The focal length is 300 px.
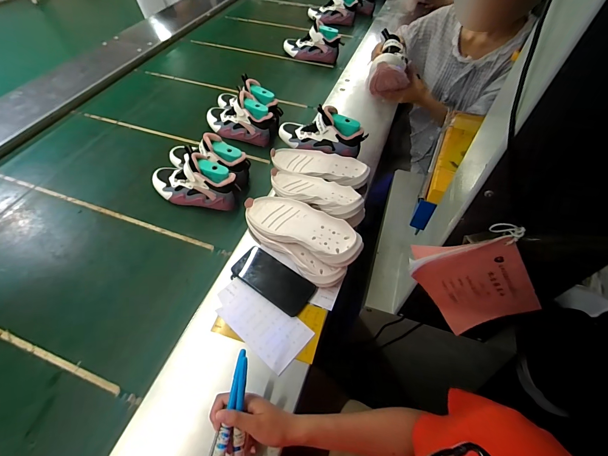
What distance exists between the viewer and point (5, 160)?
848 millimetres

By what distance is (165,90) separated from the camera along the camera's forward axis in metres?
1.083

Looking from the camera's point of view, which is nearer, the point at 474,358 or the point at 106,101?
the point at 474,358

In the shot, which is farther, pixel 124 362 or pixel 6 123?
pixel 6 123

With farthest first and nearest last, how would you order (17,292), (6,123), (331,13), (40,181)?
1. (331,13)
2. (6,123)
3. (40,181)
4. (17,292)

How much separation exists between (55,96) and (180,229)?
73.5 cm

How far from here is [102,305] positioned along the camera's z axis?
601 mm

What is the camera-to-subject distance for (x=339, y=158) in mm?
787

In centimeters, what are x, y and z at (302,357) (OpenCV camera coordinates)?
(-0.3, 22.3, 52.0)

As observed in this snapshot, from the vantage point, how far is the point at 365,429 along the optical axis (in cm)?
45.4

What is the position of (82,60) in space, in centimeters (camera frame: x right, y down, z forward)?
(-81.3, -61.4, 110.9)

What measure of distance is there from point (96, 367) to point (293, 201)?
480mm

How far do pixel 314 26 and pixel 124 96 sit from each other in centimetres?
73.0

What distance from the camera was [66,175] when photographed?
83.4cm

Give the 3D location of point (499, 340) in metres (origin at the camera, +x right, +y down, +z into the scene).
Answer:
(0.388, 0.223, 0.600)

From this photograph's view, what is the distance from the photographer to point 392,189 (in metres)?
0.822

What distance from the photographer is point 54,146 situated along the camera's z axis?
35.01 inches

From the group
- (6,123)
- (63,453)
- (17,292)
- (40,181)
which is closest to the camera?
(63,453)

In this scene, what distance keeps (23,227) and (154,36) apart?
1.034 metres

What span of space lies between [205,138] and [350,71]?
66.6 centimetres

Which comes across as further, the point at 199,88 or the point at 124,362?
the point at 199,88

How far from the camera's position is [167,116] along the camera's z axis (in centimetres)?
102.0

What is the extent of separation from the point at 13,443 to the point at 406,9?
1.882 meters
